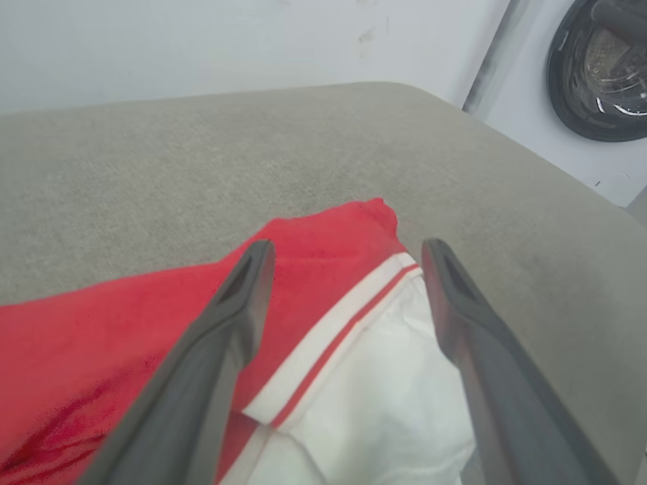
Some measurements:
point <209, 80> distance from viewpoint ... 60.5 cm
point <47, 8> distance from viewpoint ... 43.1 cm
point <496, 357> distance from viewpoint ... 6.7 cm
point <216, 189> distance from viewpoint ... 25.7 cm
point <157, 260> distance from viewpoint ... 21.1 cm
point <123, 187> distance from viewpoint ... 24.2 cm
